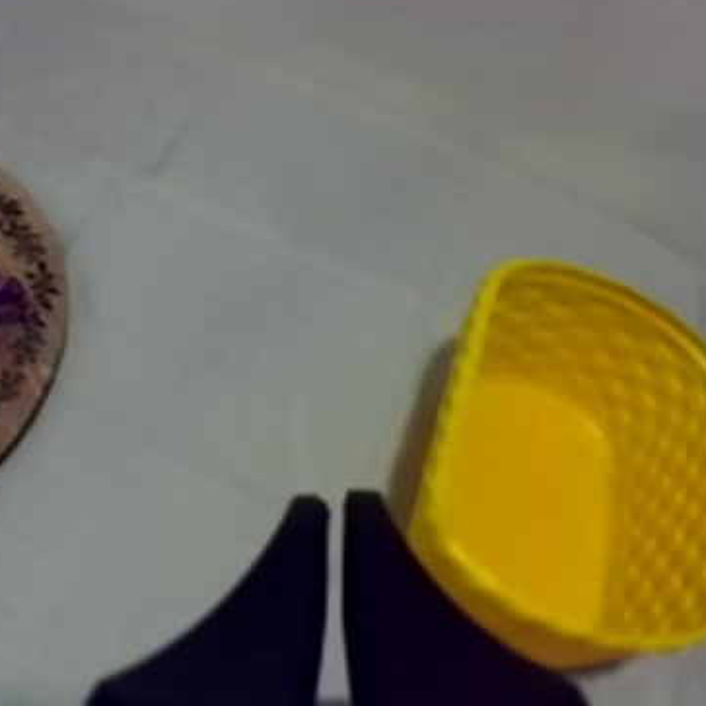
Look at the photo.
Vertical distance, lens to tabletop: 38.6 cm
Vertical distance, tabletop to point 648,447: 3.0 cm
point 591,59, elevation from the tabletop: 11.8 cm
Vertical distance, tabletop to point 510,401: 0.0 cm
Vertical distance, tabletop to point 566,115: 6.4 cm
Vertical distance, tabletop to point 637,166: 5.4 cm
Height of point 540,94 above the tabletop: 7.0 cm
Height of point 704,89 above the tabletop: 14.3 cm
